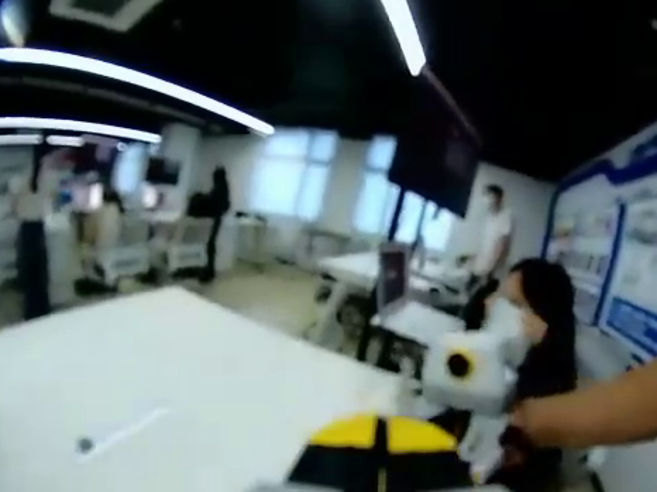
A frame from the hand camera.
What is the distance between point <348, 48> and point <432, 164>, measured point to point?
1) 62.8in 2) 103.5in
2) 103.5in
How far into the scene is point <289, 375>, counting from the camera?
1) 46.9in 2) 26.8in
2) 26.8in
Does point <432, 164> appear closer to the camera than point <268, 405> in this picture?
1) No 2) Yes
1) No
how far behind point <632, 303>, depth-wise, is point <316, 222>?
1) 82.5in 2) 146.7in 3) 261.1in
2) 146.7in
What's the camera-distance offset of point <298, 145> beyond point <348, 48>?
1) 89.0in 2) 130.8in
1) 89.0in
